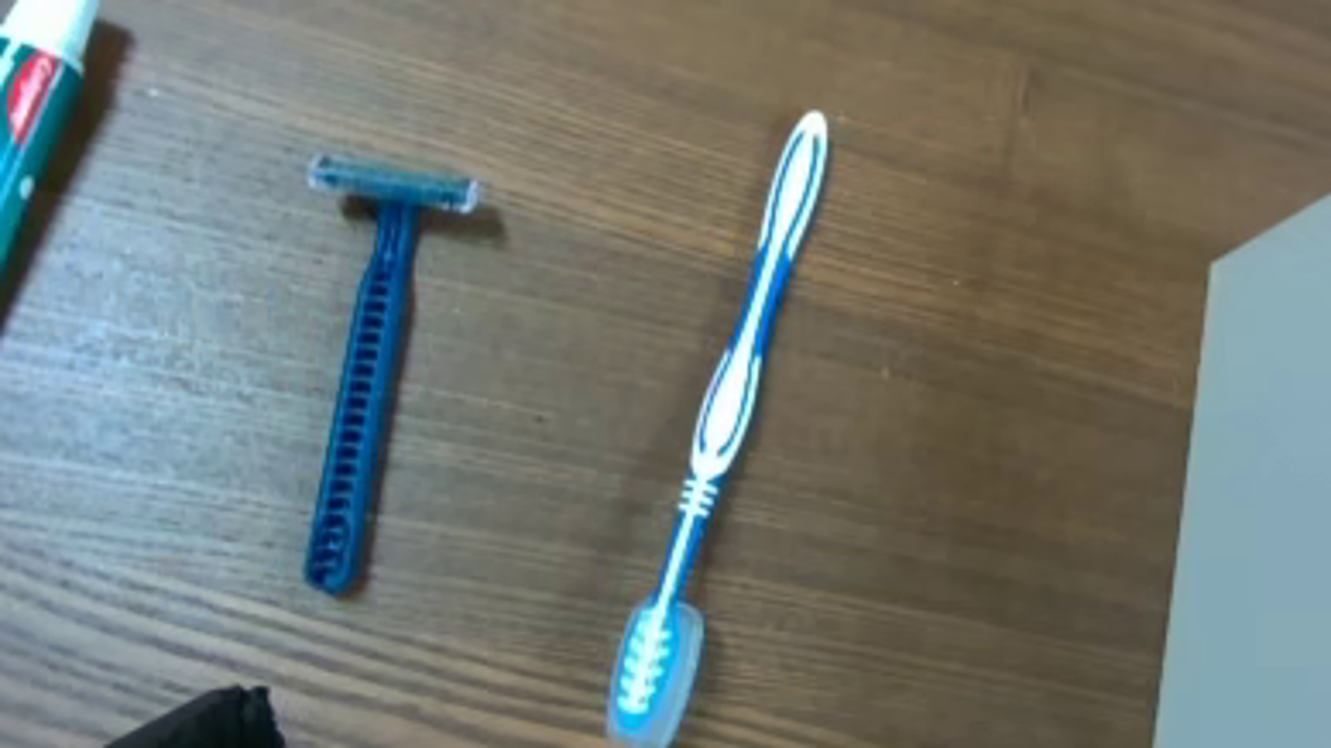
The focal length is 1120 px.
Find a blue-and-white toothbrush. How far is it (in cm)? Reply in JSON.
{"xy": [660, 653], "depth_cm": 27.6}
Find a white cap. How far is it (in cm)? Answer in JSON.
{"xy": [56, 5], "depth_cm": 28.5}
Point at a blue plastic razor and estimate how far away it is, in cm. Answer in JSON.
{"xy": [399, 190], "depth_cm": 29.7}
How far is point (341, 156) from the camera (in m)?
0.312
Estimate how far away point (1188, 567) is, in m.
0.327
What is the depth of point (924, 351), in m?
0.335
